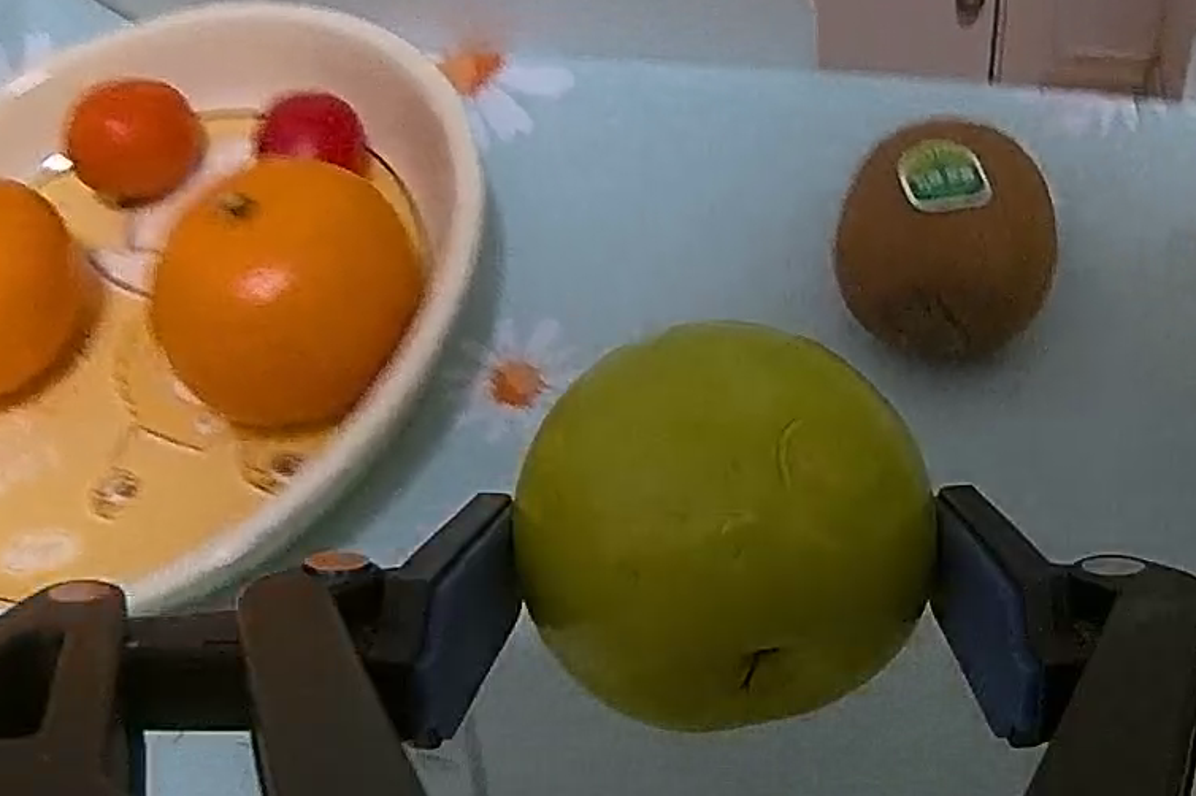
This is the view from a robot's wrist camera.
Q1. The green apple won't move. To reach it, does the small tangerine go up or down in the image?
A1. Down

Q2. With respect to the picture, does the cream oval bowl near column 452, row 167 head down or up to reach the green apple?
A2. Down

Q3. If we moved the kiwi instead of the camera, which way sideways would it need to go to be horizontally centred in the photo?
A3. Left

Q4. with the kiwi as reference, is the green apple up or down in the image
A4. Down

